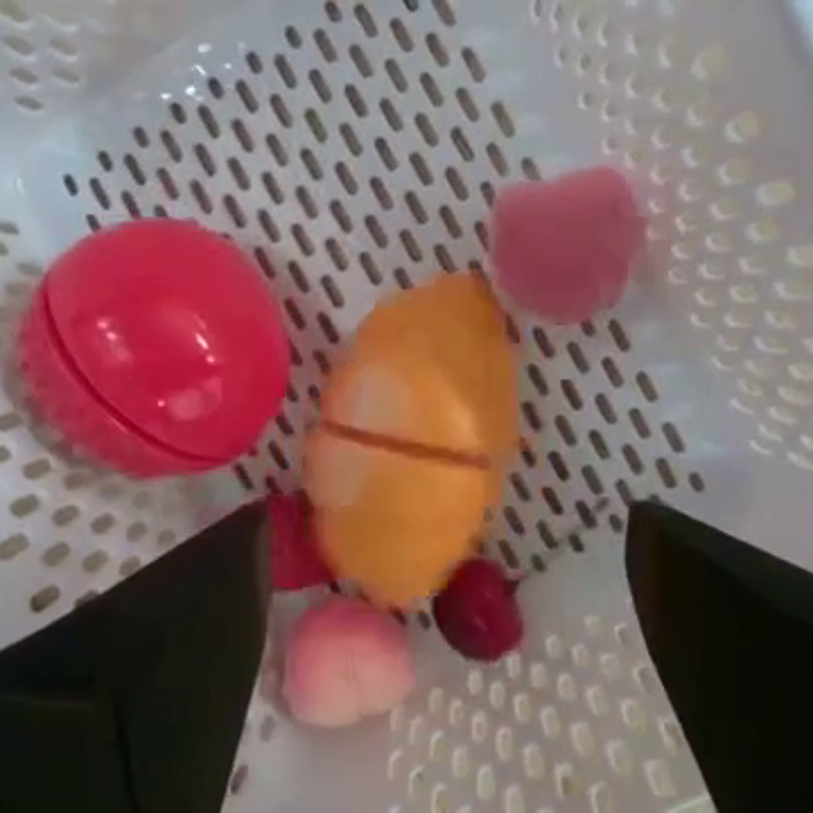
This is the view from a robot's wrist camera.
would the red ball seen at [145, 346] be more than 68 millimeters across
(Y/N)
N.
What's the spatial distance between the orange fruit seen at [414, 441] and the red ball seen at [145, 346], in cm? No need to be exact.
Approximately 5 centimeters.
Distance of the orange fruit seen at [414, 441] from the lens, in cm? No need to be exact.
Roughly 15 centimeters from the viewpoint.
